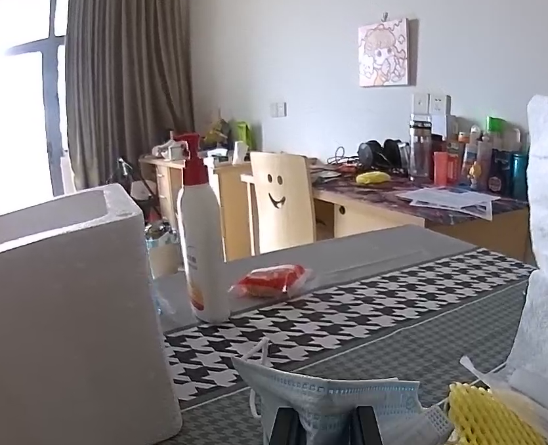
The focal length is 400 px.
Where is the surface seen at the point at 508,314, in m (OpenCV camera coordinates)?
(0.272, 0.097, 0.405)

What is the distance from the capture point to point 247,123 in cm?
287.1

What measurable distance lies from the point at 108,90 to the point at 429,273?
3.66m

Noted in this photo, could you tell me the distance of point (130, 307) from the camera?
0.23 metres

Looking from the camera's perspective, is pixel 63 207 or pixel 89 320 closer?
pixel 89 320

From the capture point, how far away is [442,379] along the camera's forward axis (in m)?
0.30

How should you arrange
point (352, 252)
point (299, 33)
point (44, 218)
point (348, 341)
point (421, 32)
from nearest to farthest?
1. point (44, 218)
2. point (348, 341)
3. point (352, 252)
4. point (421, 32)
5. point (299, 33)

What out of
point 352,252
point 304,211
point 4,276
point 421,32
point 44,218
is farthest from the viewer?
point 421,32

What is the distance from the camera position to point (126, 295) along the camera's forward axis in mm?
224

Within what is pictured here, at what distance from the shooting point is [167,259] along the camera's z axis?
8.698ft

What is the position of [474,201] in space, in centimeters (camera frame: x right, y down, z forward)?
(54.1, -7.7, 101.7)

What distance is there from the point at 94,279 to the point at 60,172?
3.87 m

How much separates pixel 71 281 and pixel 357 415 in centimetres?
17.6

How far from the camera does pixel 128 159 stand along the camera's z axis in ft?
11.98

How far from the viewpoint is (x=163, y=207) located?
3.03m

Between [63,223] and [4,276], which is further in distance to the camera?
[63,223]

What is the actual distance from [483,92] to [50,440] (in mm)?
1501

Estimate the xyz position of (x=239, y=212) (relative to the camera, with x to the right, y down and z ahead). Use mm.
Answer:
(-173, -54, 2065)

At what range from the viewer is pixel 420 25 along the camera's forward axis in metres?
1.44

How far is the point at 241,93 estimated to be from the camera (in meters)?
2.88

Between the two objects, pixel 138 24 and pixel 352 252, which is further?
pixel 138 24

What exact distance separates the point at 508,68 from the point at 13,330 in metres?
1.47

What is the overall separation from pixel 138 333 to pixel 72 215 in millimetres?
169
